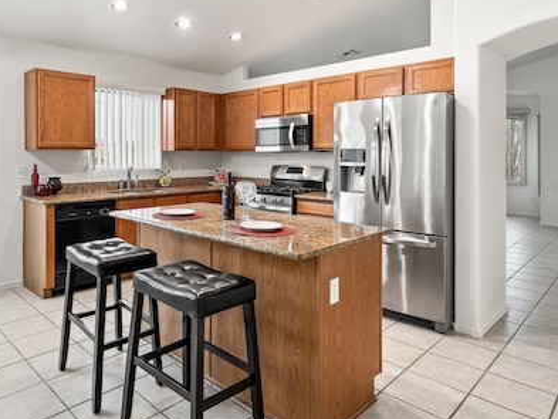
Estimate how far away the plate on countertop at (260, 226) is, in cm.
226.1
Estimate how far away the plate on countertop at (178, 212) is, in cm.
274.8
